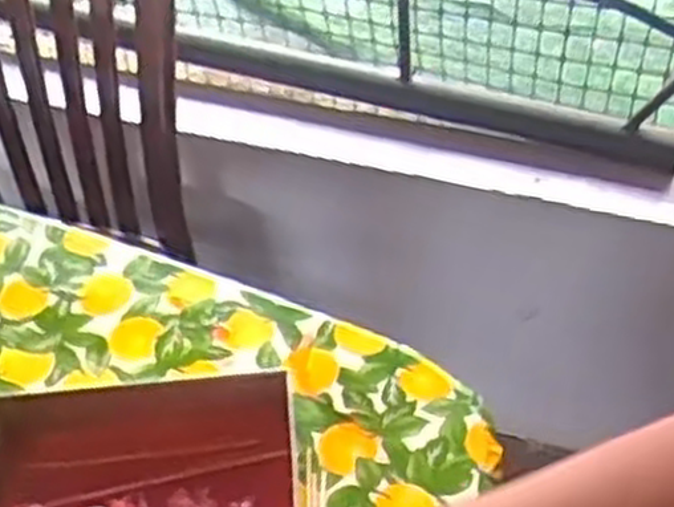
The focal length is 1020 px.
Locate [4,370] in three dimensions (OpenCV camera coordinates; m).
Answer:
(-0.276, 0.098, 0.858)

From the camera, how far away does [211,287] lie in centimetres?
90.1

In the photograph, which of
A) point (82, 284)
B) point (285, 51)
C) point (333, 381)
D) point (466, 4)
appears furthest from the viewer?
point (285, 51)

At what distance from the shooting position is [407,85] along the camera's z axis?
4.265 feet

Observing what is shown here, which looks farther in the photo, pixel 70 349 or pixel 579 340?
pixel 579 340

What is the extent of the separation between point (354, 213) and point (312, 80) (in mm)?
181

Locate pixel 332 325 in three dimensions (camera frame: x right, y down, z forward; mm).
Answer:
(-3, 62, 869)

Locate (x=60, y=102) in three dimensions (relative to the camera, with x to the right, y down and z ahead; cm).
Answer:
(-37.1, -20.2, 139.4)

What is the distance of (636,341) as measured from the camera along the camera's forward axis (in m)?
1.325

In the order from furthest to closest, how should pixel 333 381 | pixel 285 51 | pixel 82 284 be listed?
pixel 285 51
pixel 82 284
pixel 333 381

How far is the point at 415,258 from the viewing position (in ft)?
4.418

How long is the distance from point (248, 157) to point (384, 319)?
0.301m

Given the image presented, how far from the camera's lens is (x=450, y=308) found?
1388 millimetres

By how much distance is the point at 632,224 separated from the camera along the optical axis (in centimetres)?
120.6

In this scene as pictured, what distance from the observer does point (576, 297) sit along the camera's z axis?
51.53 inches

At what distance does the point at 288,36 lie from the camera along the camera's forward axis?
133.2cm

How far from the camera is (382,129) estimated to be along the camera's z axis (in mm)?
1333

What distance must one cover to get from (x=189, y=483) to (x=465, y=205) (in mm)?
606

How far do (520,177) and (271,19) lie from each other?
1.279 feet

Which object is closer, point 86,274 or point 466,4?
point 86,274

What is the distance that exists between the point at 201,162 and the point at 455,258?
14.26 inches

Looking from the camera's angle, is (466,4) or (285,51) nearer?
(466,4)

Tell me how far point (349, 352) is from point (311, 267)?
584 mm
